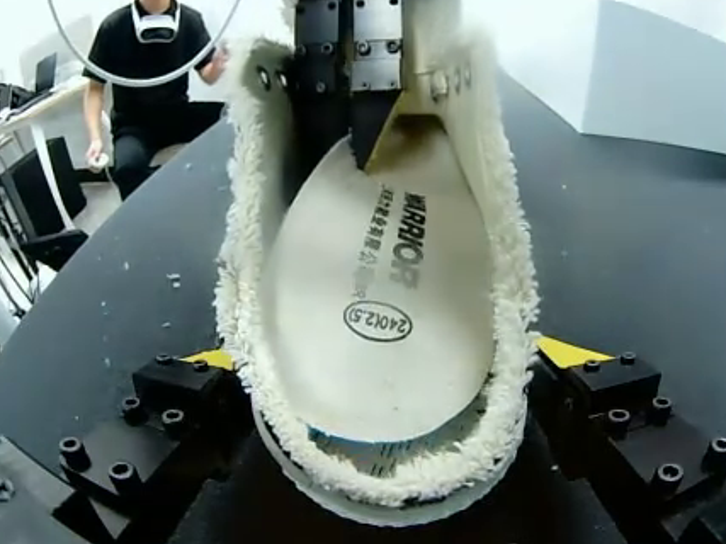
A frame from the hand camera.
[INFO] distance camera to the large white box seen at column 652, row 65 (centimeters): 22
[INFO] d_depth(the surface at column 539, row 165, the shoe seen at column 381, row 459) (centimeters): 16
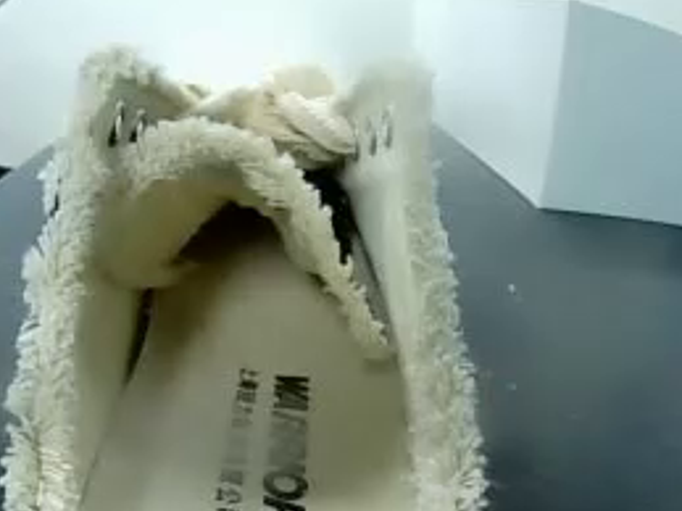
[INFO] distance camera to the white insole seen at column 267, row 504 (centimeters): 10
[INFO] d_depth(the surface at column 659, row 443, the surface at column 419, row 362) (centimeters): 7
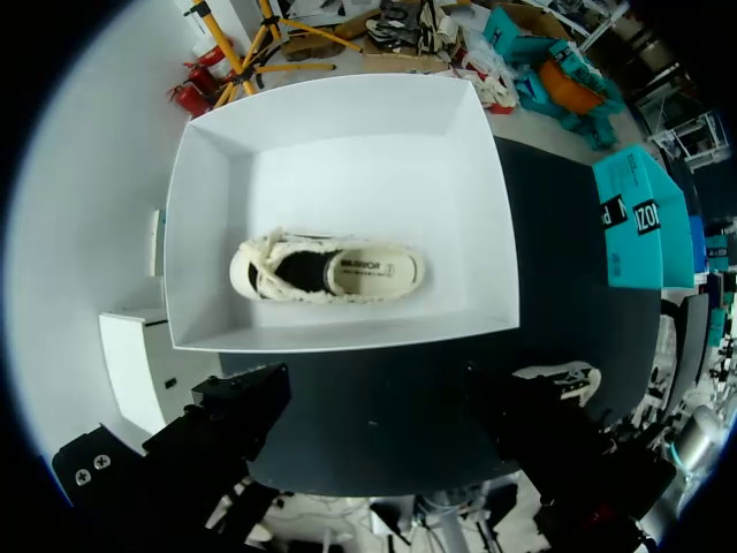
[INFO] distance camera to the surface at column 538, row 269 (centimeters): 35
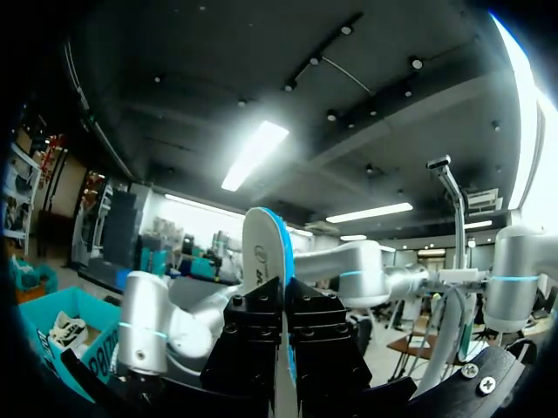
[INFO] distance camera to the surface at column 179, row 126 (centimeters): 268
